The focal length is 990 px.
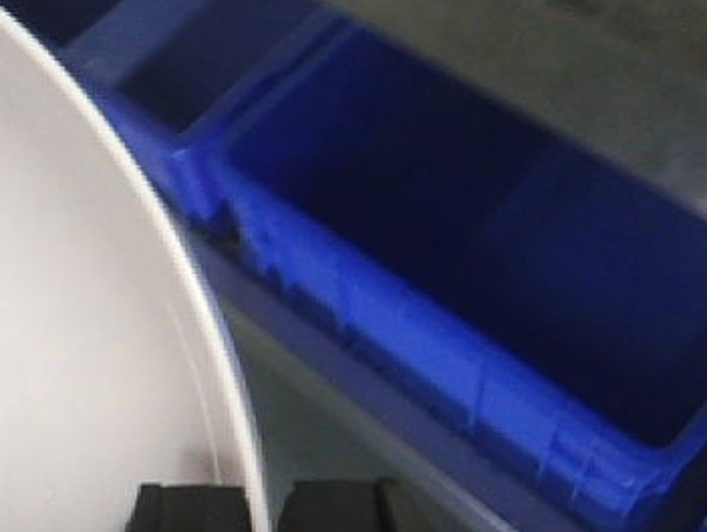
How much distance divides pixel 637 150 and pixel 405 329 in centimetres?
37.0

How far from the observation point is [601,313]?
0.826 meters

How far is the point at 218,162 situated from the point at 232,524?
68.9 centimetres

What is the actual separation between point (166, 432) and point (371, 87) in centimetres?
75.9

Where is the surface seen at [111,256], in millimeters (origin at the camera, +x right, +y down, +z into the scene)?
(-35, -1, 144)

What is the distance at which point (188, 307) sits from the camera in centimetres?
12.7

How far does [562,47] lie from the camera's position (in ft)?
1.218

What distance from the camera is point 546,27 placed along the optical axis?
369 millimetres

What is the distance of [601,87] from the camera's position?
0.372m

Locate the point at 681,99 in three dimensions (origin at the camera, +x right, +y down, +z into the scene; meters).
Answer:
(0.112, -0.057, 0.356)

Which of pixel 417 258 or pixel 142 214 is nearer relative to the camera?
pixel 142 214

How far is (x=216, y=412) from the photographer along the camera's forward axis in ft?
0.424

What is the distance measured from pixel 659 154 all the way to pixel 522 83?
0.057 m

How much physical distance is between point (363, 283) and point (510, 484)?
0.661 feet

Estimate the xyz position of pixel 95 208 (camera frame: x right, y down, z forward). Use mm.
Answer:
(-38, -8, 143)

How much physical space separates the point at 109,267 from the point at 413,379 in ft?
2.143

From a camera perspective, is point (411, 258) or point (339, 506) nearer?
point (339, 506)

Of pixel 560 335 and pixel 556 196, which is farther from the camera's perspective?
pixel 556 196

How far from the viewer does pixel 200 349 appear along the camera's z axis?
128 mm

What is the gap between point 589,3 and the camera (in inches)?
14.37

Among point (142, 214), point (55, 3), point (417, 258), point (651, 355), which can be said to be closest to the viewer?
point (142, 214)

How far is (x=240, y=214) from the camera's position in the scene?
2.632 ft

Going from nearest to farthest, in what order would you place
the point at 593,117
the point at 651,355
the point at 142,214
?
the point at 142,214 < the point at 593,117 < the point at 651,355
